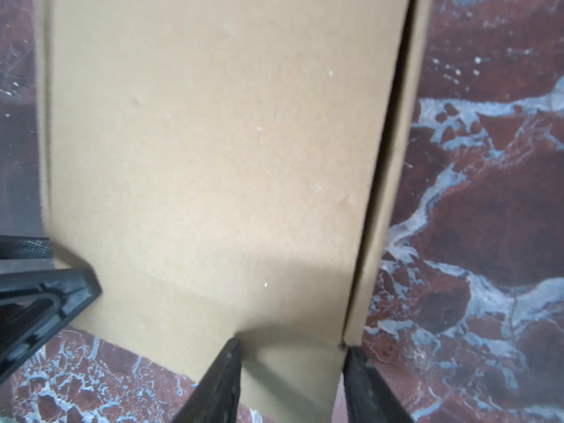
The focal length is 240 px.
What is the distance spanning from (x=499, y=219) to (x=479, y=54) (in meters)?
0.074

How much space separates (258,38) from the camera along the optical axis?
0.249 ft

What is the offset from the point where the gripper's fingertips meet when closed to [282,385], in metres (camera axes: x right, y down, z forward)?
(-0.001, 0.014, 0.001)

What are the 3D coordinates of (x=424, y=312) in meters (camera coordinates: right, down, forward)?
(0.071, 0.047, 0.117)

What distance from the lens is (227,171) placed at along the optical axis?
0.085 metres

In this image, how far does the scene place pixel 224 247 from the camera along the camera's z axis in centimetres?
9.0

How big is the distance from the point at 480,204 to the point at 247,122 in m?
0.113

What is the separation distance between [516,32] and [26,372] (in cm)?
38.9

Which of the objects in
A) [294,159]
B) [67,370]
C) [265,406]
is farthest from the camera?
[67,370]

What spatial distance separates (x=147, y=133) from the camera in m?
0.095

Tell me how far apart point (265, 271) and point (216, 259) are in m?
0.020

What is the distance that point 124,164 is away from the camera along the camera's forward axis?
3.95 inches

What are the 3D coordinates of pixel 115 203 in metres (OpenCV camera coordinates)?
(-0.072, -0.003, 0.105)

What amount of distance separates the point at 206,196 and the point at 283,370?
0.070m

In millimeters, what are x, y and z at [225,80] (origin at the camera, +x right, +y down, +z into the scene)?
(-19, -41, 81)

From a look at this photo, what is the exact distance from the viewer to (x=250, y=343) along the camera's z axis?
96 millimetres

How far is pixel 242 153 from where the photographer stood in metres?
0.082

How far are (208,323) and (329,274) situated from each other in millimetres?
57

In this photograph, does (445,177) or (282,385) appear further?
(445,177)

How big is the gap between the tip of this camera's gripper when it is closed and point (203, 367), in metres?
0.041

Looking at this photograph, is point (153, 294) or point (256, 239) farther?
point (153, 294)

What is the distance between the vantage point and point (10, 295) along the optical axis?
9.8 centimetres

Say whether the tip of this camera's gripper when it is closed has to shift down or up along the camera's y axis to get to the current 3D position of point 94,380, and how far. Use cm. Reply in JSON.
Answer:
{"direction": "down", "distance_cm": 6.7}

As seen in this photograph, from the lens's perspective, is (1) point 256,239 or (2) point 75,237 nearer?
(1) point 256,239

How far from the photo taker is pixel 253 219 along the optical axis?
8.4 centimetres

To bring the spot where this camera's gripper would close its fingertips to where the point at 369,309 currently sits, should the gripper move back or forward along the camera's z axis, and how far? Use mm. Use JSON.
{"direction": "forward", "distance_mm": 30}

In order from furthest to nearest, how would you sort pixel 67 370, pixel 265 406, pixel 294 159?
pixel 67 370 > pixel 265 406 > pixel 294 159
